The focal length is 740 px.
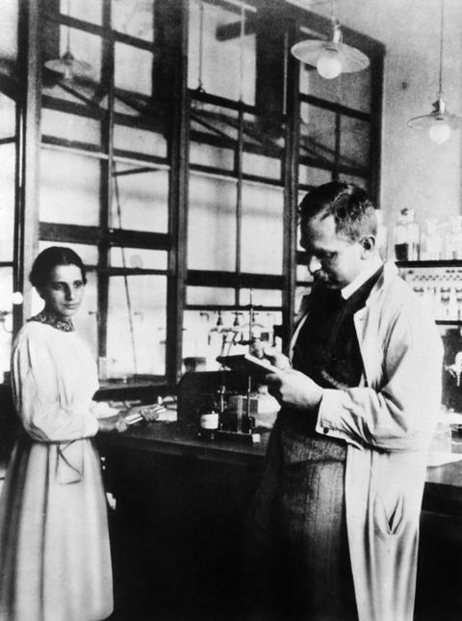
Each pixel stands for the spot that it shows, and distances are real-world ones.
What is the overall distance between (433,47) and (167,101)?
2552 millimetres

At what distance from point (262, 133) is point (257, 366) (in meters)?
4.11

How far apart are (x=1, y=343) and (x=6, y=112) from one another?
1.31 metres

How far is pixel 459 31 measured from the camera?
240 inches

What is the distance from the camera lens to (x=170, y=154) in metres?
5.12

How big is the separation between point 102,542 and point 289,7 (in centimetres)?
466

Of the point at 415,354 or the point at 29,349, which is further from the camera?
the point at 29,349

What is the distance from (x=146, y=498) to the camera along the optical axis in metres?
3.04

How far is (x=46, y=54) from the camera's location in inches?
172

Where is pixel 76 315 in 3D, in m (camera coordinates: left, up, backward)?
(0.97, -0.03, -4.66)

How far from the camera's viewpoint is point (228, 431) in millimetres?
2830

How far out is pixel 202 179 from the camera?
17.8ft

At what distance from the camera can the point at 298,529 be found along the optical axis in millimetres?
1910

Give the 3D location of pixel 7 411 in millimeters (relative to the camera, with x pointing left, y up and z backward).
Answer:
(1168, -525, -3861)

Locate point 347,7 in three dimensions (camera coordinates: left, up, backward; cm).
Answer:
(-101, 262, -639)

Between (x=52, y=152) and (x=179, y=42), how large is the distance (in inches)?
52.0

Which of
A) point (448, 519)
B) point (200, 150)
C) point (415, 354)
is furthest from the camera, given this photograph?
point (200, 150)

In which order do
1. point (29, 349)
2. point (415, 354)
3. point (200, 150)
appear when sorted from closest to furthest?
1. point (415, 354)
2. point (29, 349)
3. point (200, 150)

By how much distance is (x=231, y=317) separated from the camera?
221 inches

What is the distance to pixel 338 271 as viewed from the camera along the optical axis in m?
1.94

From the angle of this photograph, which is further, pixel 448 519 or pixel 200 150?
pixel 200 150

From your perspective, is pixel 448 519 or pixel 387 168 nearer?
pixel 448 519

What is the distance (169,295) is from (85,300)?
66 centimetres
